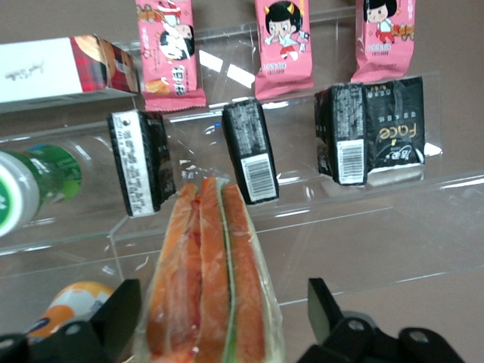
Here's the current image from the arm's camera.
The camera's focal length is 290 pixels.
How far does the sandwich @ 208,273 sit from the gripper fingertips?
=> approximately 23 mm
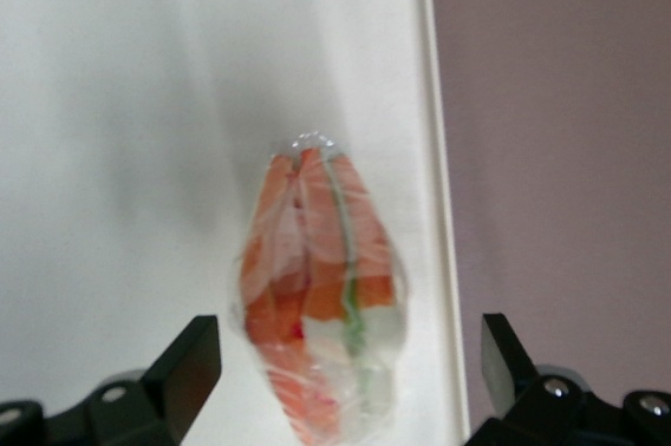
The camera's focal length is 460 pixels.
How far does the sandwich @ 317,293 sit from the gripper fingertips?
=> approximately 16 mm
